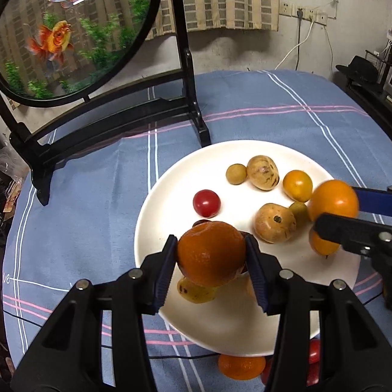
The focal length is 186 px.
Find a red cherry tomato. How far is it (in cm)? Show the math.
Position in the image: (206, 203)
Edge pixels: (192, 203), (220, 203)
Size in the image = 220 - 192 = 28 px
Physical size ~ 3.1 cm
Depth = focal length * physical size / size in the image = 186 * 3.1 / 28 = 20.6 cm
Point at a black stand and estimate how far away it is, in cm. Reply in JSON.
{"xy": [113, 120], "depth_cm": 27.9}
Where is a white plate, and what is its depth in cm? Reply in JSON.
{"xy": [156, 217], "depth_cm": 20.3}
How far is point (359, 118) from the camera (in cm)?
30.0
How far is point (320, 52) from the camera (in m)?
0.72
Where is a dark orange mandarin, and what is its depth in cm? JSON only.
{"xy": [211, 252], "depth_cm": 9.7}
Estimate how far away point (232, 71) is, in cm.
41.7
